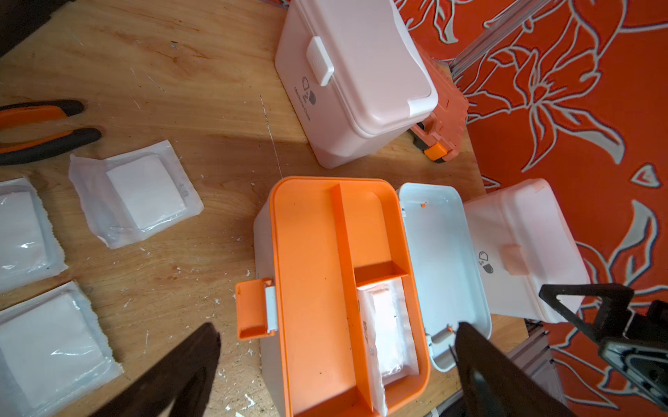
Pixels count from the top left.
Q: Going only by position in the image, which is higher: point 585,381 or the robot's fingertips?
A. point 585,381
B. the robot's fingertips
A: B
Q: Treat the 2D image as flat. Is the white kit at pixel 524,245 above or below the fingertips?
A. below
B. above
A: B
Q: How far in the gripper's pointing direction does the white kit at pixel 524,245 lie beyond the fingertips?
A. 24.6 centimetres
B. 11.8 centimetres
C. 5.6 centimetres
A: A
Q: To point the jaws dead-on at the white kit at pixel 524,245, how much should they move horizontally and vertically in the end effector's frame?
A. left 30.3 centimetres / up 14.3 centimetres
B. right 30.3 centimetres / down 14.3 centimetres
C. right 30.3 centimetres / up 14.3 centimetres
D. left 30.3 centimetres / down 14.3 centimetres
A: B
